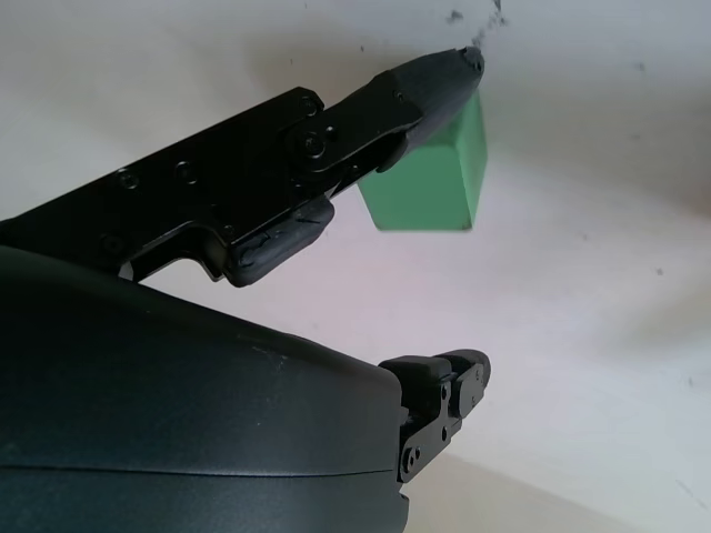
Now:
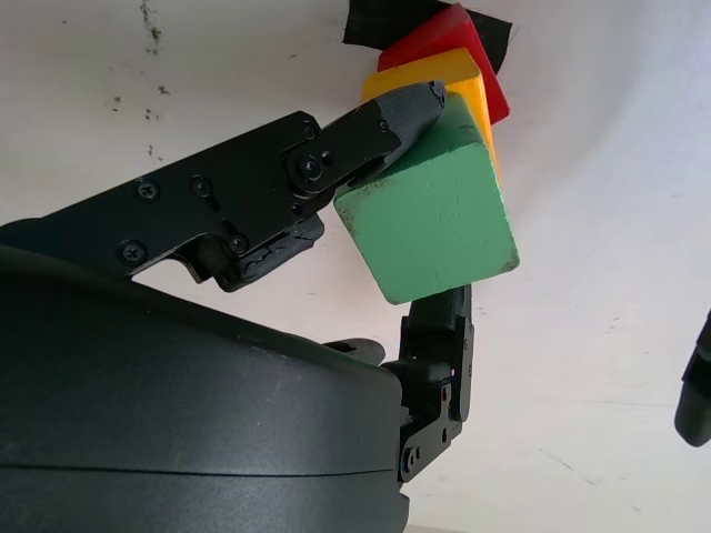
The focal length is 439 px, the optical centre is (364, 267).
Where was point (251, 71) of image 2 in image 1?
[568, 140]
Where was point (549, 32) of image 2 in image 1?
out of view
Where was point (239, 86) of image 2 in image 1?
[543, 149]
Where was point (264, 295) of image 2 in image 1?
[462, 313]
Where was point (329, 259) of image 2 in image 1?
[550, 306]
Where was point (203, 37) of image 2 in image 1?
[527, 95]
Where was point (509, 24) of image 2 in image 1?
out of view
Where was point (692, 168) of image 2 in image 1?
out of view
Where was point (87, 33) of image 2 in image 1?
[383, 66]
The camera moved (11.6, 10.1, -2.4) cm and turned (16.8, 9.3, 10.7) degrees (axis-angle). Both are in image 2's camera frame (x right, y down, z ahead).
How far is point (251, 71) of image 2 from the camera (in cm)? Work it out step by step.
In image 1: (568, 140)
Lens distortion: small
Corrected for the turn = (568, 140) rotated by (-16.8, -9.3, -10.7) degrees = (467, 249)
Disparity in x = 467 - 251 = 216 px
Pixels from centre = 467 - 364 = 103 px
Depth = (focal length * move right - pixels from centre * move ahead) / disparity = (439 * 11.6 - 103 * (-2.4)) / 216 = (5092.4 - (-247.2)) / 216 = 5339.6 / 216 = 24.7 cm
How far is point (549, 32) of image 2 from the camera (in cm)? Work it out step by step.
In image 1: out of view, so can't triangulate
Depth ≈ 22.5 cm
